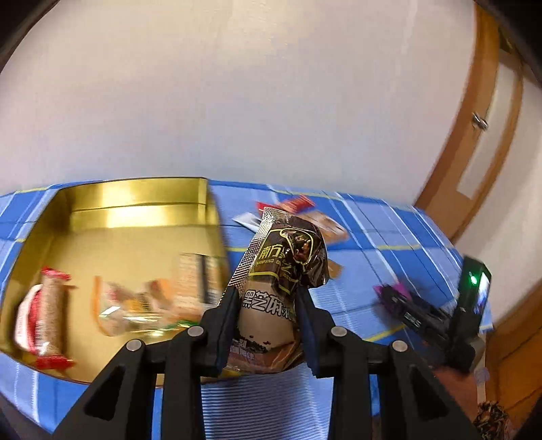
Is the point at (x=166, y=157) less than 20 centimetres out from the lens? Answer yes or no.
No.
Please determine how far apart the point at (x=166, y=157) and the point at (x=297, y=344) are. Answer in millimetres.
My estimate is 411 millimetres.
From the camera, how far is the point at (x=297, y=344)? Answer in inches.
4.2 inches or so.
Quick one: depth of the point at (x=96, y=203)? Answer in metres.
That's 0.260 metres.
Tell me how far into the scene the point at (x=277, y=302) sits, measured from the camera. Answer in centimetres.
Its depth is about 11.0 centimetres.
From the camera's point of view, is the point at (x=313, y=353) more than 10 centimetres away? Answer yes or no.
No.
